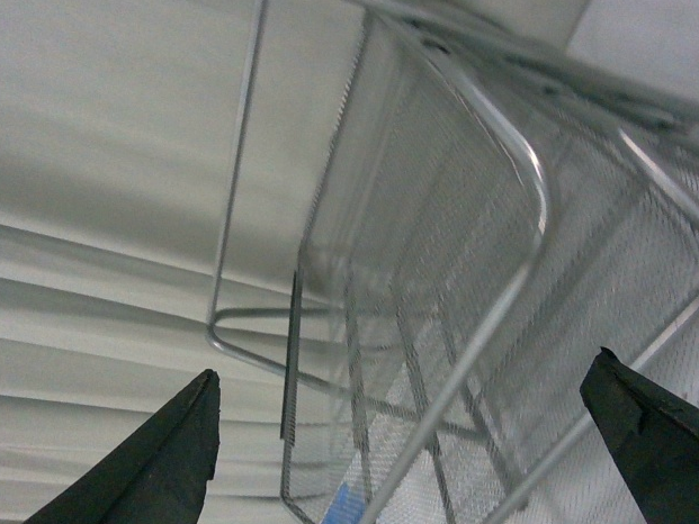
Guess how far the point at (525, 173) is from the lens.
Depth: 13.4 centimeters.
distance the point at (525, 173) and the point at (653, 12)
29.9 centimeters
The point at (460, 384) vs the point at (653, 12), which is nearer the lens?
the point at (460, 384)
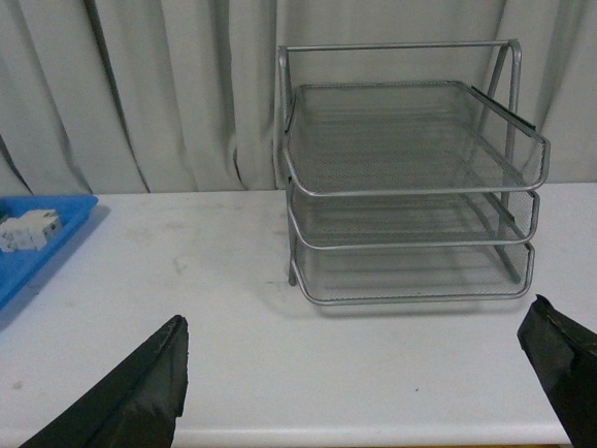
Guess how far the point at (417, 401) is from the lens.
Depth: 37.6 centimeters.
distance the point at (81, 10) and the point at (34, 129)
21.8 centimeters
